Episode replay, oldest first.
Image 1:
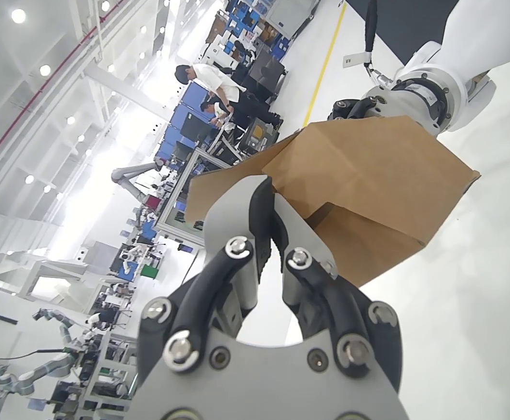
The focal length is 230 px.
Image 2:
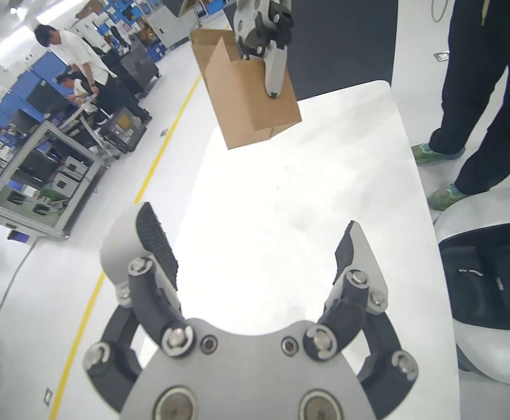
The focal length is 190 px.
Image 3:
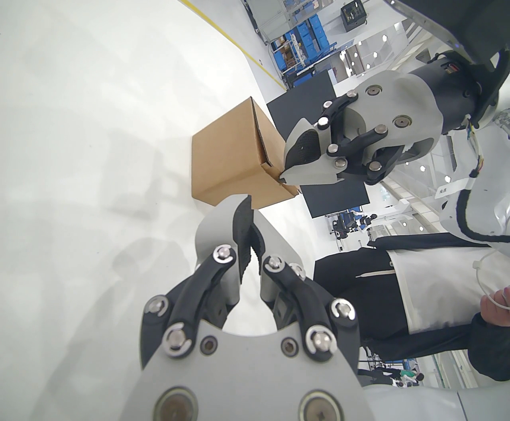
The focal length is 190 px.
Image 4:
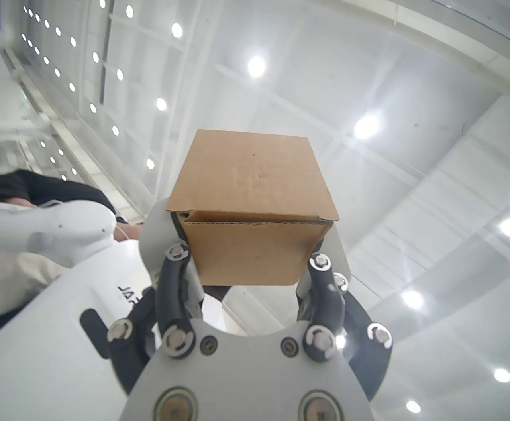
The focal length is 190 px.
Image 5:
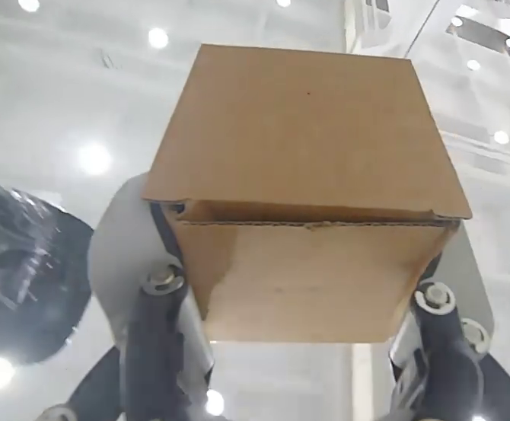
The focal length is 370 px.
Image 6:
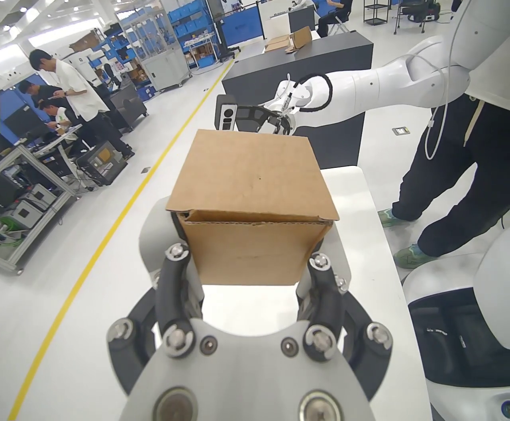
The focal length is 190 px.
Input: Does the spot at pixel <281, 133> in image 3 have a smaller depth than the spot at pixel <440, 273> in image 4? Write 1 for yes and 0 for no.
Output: 1
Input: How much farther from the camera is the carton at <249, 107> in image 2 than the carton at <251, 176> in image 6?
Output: 0.11 m
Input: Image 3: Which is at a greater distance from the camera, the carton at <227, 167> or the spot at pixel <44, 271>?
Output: the carton at <227, 167>
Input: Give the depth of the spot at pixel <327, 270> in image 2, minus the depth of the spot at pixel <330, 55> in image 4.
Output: -4.23 m
